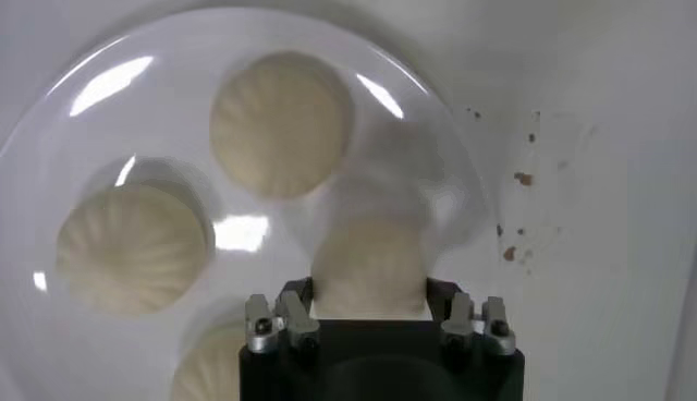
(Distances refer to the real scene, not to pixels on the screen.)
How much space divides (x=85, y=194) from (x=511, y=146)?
11.37 inches

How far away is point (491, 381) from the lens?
0.132m

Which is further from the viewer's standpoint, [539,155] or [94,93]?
[539,155]

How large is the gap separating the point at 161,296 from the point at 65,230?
64mm

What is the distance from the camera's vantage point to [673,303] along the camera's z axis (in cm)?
28.3

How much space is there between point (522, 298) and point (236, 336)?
21.1cm

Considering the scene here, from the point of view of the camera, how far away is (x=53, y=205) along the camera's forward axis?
0.222 meters

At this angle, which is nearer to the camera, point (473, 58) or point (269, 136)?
point (269, 136)

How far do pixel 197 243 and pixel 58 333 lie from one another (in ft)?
0.379

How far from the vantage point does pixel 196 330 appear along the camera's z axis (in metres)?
0.249

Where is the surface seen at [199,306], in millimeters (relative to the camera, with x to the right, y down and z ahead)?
(-106, 73, 247)

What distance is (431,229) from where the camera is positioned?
0.251 meters

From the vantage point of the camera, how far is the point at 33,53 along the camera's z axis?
22.0cm

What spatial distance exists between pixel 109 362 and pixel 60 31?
0.218m

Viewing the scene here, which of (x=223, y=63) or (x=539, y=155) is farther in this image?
(x=539, y=155)

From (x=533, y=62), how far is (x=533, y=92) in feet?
0.066

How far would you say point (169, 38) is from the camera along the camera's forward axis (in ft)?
0.686

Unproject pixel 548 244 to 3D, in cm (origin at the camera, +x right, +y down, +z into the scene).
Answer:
(14.8, 3.2, 26.8)

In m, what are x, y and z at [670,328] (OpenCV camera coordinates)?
(0.256, 0.102, 0.285)

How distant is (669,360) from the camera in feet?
0.948

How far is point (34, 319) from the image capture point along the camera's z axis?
23.0 cm
